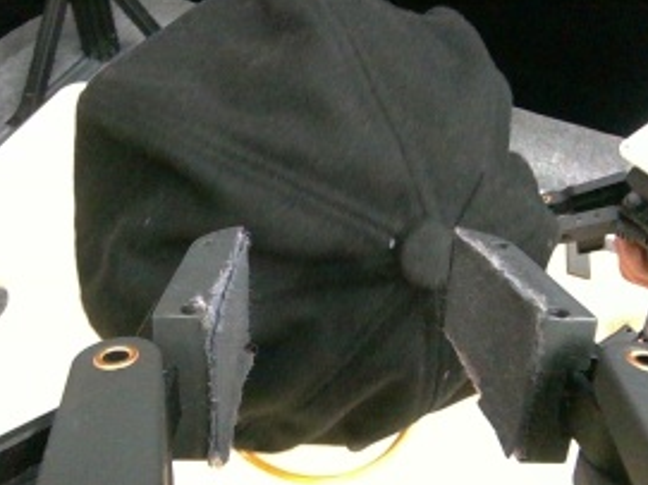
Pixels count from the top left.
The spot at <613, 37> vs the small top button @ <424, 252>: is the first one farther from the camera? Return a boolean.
True

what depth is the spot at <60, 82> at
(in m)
1.492 m.

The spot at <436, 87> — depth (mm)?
165 mm.

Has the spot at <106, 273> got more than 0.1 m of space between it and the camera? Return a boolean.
True

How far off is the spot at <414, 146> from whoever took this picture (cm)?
15.5 cm.

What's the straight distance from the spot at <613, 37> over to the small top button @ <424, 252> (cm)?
129.3 cm.

